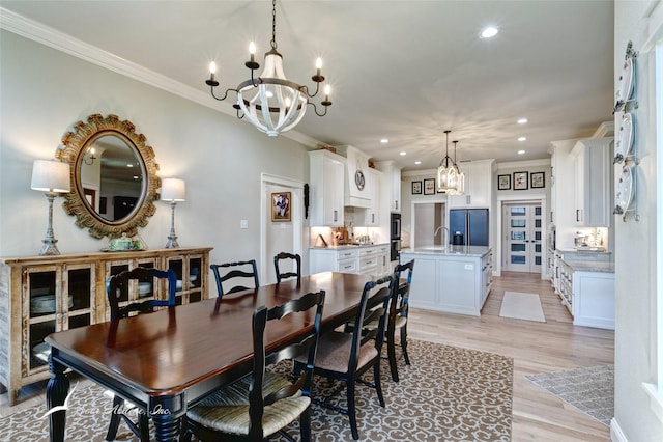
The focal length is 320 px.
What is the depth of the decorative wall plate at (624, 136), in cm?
175.9
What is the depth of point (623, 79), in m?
1.724
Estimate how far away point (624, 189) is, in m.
1.784
